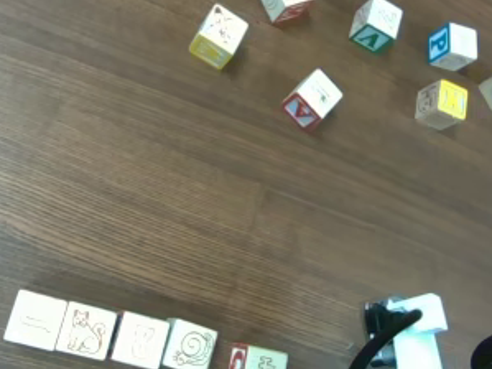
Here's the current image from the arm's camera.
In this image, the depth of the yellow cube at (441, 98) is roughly 45.2 centimeters.
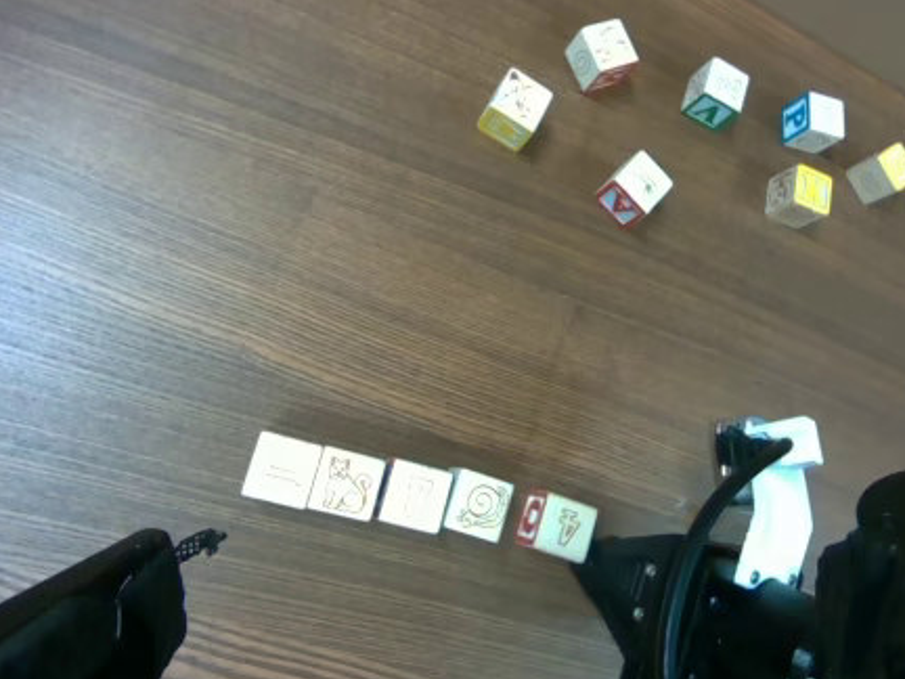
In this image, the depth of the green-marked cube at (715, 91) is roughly 44.3 centimeters.
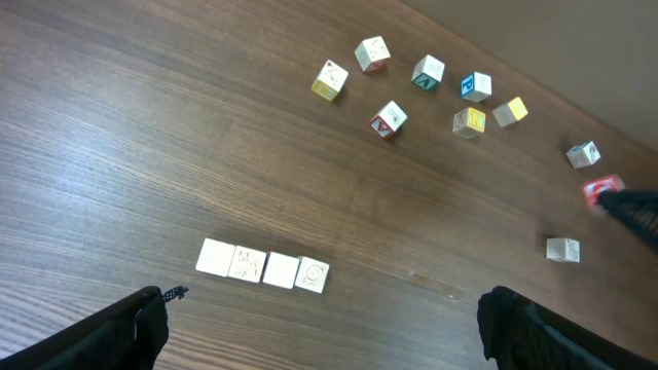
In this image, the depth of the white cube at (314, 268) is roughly 34.1 centimeters.
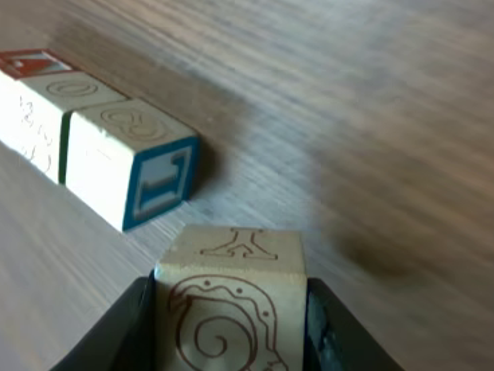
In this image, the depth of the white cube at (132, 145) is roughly 12.7 centimeters.
